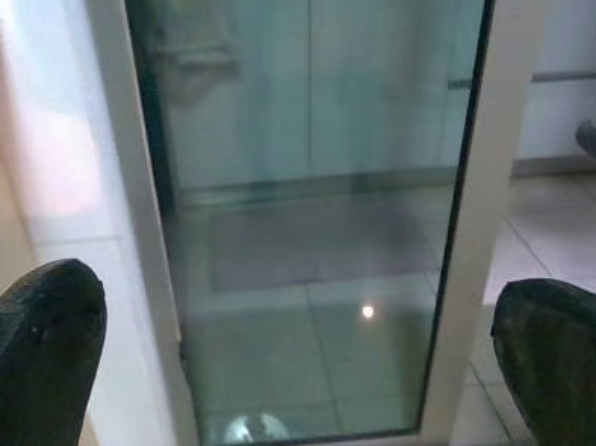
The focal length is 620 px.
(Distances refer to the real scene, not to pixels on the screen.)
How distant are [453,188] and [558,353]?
0.74 metres

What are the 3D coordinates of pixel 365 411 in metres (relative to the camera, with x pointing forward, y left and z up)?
(1.013, -0.108, -0.308)

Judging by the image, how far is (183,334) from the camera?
0.80 metres

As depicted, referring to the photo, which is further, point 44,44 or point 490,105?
point 490,105

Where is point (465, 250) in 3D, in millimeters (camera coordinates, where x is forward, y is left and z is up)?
(832, -218, -37)

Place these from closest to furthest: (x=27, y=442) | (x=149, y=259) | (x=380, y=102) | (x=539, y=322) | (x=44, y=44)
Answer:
(x=27, y=442)
(x=539, y=322)
(x=44, y=44)
(x=149, y=259)
(x=380, y=102)

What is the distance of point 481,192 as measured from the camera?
0.79m

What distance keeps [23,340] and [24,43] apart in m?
0.40

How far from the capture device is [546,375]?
8.8cm

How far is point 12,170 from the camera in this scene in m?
0.46

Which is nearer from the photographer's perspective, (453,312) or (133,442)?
(133,442)

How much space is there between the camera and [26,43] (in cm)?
41.8

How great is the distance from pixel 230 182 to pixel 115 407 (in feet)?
1.06

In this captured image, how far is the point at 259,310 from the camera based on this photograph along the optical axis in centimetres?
89.0

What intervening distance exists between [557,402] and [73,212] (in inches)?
18.30

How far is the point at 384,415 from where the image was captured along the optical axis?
1.02m

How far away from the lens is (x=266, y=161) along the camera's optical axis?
808 millimetres

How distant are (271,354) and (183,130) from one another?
1.211 ft

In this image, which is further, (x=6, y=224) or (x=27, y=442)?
(x=6, y=224)

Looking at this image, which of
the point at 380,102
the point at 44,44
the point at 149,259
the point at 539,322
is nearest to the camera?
the point at 539,322

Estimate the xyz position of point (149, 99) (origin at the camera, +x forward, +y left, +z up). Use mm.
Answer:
(690, 167, 138)

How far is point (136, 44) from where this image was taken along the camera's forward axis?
2.077 feet

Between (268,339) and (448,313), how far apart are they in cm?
26.0
